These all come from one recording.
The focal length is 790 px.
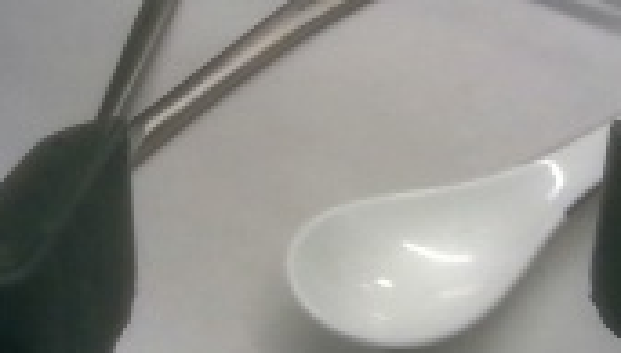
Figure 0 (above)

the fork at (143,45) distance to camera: 0.27 meters
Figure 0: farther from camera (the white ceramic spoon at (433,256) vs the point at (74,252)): the white ceramic spoon at (433,256)
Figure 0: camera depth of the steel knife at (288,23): 0.26 meters
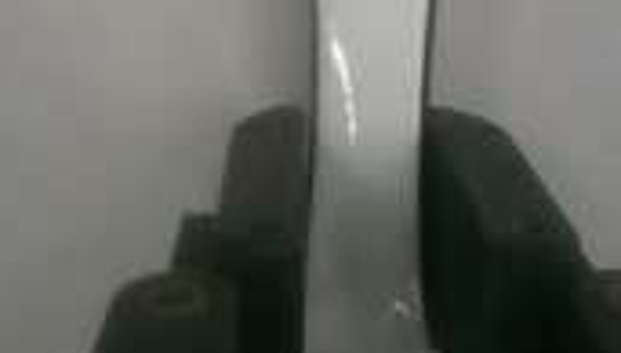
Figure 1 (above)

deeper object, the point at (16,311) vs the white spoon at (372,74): the point at (16,311)
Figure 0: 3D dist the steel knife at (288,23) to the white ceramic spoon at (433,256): 0.11 meters
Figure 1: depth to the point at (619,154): 0.12 meters
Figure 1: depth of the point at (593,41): 0.12 meters
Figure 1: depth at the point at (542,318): 0.07 meters
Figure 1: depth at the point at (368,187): 0.09 meters
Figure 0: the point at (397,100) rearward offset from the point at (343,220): 0.05 meters
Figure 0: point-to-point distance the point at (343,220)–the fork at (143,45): 0.12 meters
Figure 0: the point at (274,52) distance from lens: 0.26 meters
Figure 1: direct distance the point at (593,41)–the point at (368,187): 0.05 meters
